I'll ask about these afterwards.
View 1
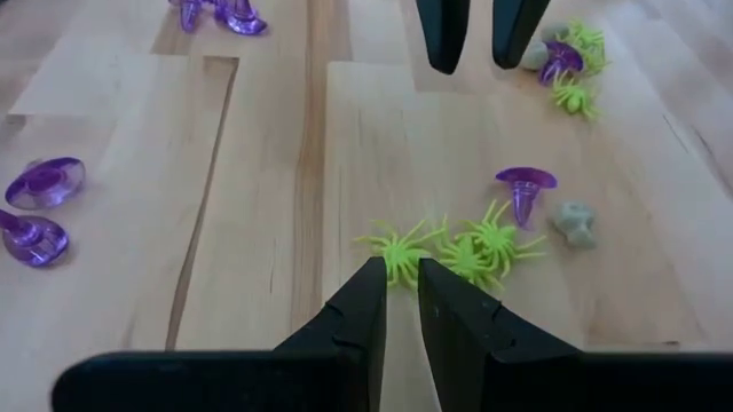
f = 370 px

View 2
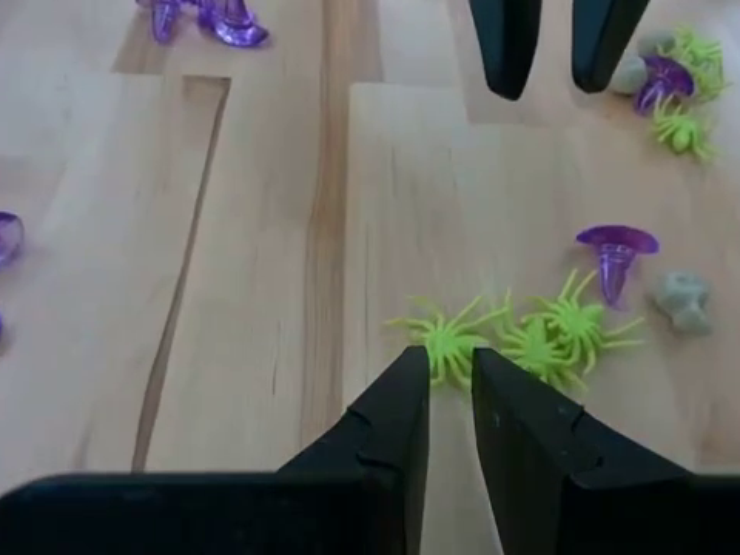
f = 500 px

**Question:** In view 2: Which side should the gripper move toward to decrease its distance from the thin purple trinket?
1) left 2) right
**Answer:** 2)

